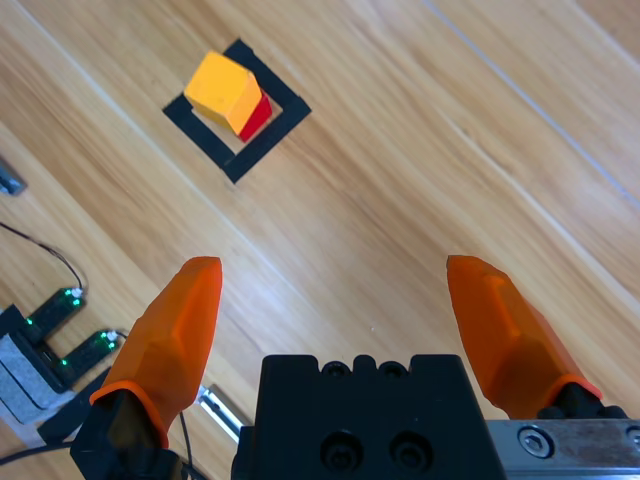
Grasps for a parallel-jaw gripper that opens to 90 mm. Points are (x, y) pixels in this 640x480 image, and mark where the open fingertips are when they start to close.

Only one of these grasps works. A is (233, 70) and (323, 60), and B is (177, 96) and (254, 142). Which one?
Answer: B

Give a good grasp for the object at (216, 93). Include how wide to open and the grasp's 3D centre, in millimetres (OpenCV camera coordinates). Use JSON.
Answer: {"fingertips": [[189, 73], [267, 126]], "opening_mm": 81, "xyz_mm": [-76, -123, 323]}

